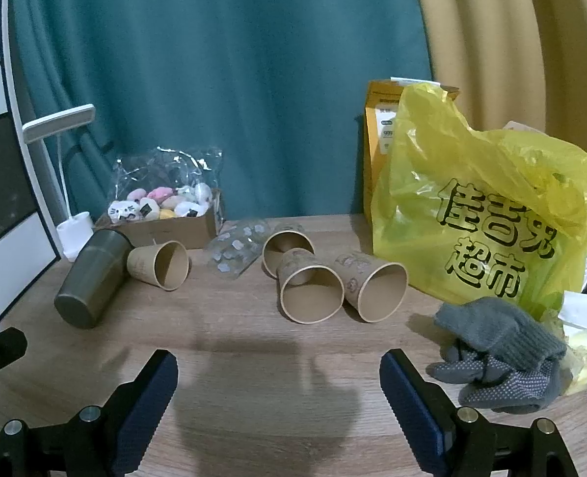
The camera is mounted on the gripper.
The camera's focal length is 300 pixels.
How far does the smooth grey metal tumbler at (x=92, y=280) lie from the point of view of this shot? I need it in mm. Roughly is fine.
348 mm from the camera.

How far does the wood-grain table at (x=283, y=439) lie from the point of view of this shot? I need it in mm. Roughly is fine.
212 mm from the camera.

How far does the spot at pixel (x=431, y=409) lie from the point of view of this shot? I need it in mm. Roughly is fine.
70 mm from the camera.

